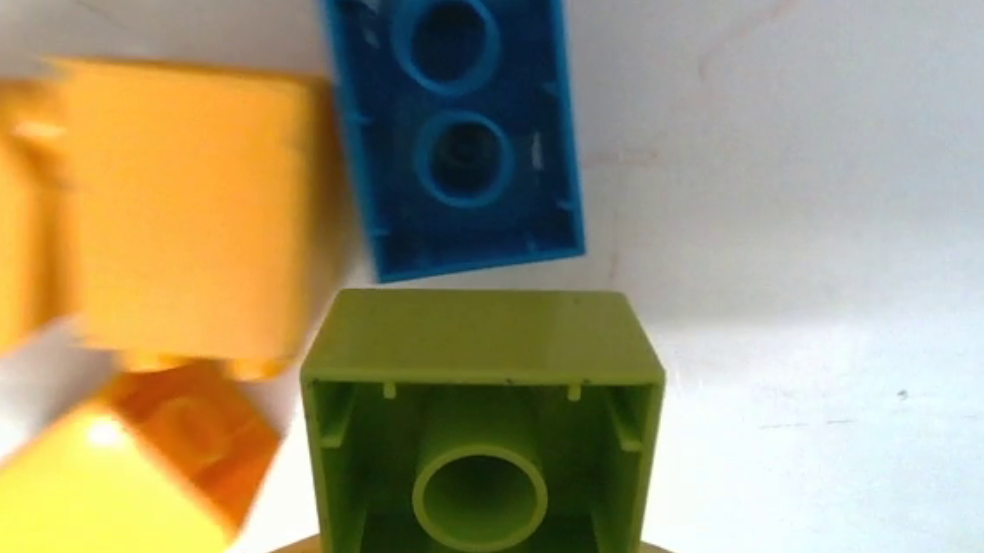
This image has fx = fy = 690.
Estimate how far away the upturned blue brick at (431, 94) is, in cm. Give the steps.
Real size ≈ 3.1 cm
Edge pixels: (339, 107), (568, 76)
Size in the image = sqrt((568 - 339)^2 + (107 - 76)^2) = 231 px
Depth = focal length * real size / size in the image = 690 * 3.1 / 231 = 9.3 cm
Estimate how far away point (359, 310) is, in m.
0.07
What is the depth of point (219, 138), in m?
0.09
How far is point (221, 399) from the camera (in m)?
0.12
